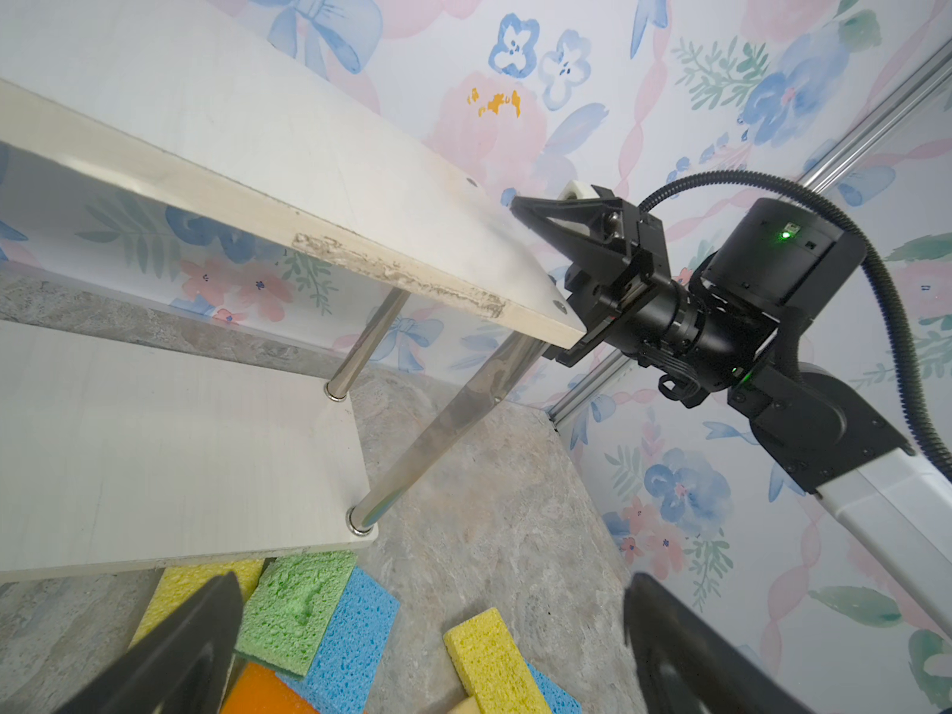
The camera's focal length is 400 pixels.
- In the tool frame, what's the up-or-down component of the offset to the light green sponge located at (291, 606) from the tool axis?
a: up: 241mm
b: down: 241mm
- b
- What's the depth of the pale yellow sponge located at (494, 670) in this frame?
a: 298mm
b: 626mm
c: 432mm
- c
- Is the blue sponge located at (335, 688) at a distance of less than 160mm from the tips of the gripper fingers?
a: No
b: Yes
- a
